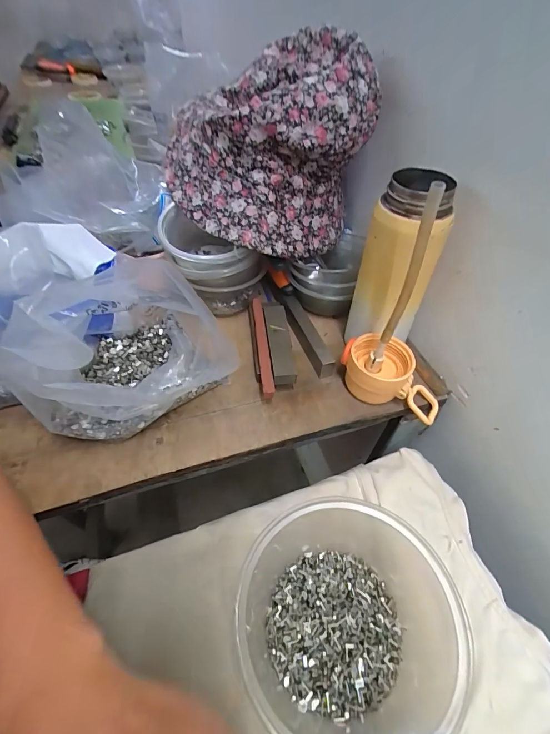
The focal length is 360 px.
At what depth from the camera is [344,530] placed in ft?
1.002

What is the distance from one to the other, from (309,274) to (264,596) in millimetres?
331

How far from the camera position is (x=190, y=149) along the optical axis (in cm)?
38.9

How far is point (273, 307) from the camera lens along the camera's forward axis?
43.4cm

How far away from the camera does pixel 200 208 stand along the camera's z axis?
388 mm

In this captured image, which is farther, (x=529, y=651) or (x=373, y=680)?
(x=529, y=651)

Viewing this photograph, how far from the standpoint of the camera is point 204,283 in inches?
15.71

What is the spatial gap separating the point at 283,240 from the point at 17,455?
0.334 m

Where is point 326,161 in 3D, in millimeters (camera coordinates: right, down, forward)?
(53, -208, 361)

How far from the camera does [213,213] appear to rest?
38.0 cm

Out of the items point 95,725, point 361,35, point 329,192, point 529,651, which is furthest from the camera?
point 329,192

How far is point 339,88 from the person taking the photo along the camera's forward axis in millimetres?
313

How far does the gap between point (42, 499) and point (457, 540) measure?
1.197ft

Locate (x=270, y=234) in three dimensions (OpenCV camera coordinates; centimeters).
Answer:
(-0.4, -14.1, 38.2)

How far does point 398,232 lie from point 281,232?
0.139 m

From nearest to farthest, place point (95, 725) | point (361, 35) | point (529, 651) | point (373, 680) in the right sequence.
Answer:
point (95, 725), point (373, 680), point (529, 651), point (361, 35)

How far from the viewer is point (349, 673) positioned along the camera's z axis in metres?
0.249

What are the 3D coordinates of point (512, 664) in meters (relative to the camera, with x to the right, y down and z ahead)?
(0.180, 0.225, 0.270)

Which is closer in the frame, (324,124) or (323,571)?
(323,571)

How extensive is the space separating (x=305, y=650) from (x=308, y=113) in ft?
1.421

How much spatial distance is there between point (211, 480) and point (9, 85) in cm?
148.0

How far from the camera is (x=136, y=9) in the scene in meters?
1.214

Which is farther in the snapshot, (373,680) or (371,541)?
(371,541)
